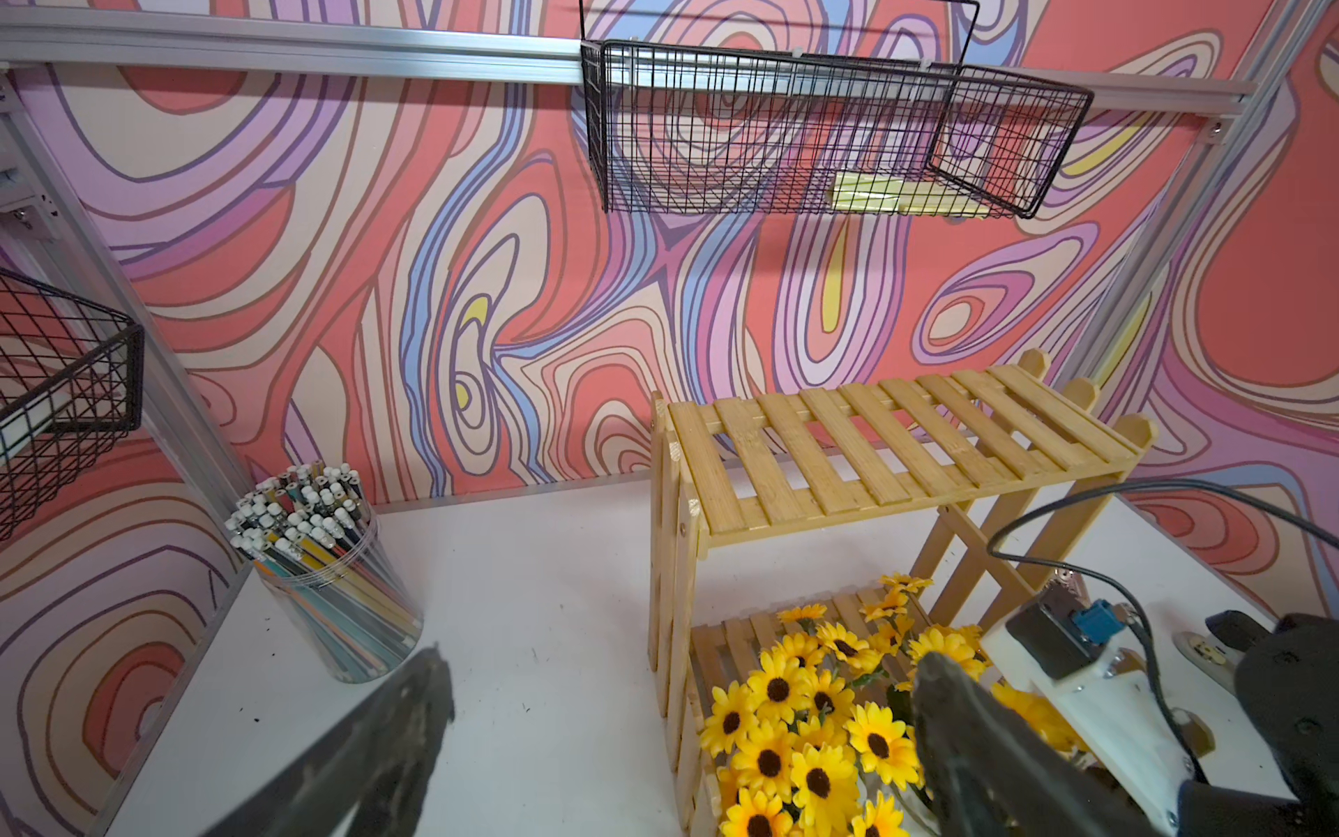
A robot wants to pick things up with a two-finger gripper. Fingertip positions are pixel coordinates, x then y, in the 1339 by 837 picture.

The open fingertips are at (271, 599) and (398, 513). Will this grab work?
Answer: No

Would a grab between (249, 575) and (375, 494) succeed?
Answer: Yes

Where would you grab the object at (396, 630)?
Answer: [[236, 559], [370, 490]]

